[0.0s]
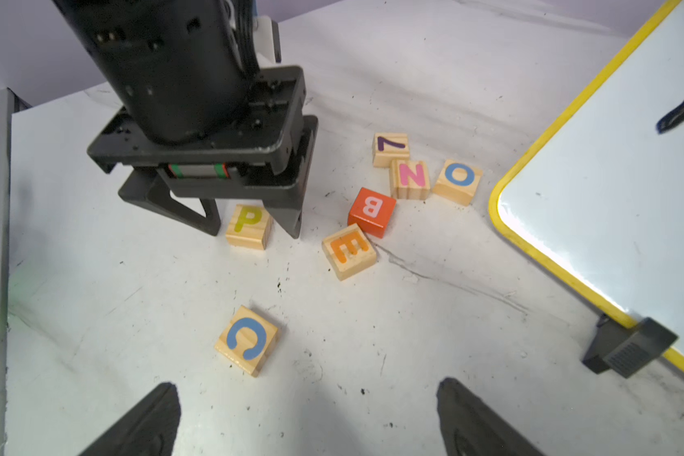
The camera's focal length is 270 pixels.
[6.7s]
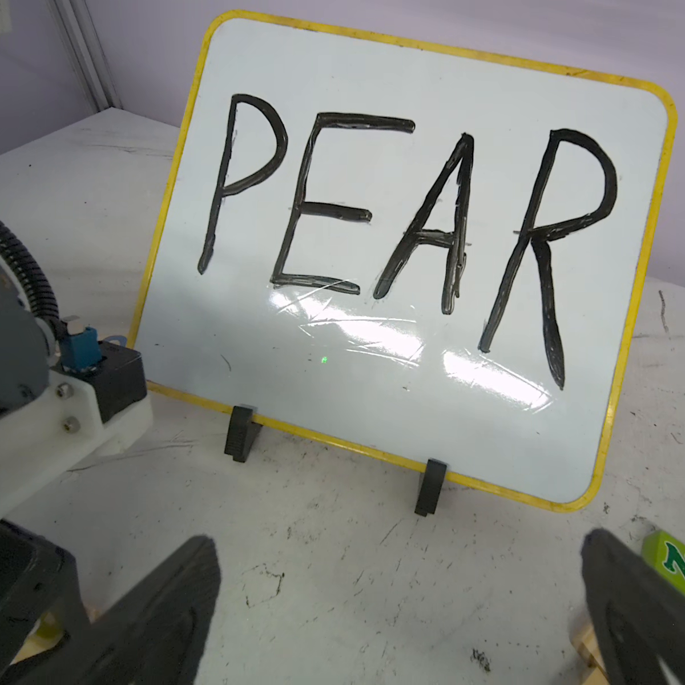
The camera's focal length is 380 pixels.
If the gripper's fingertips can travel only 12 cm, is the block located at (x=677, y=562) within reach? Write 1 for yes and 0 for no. 0
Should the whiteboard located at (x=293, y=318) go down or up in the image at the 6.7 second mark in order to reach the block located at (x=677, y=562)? down
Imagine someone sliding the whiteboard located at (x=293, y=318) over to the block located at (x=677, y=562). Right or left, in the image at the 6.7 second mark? right
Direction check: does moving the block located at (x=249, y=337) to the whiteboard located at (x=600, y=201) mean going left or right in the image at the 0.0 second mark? right
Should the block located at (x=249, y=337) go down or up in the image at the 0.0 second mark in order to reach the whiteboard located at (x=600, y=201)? up
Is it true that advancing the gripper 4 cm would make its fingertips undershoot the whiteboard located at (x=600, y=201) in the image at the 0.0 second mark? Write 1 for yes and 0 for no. 1
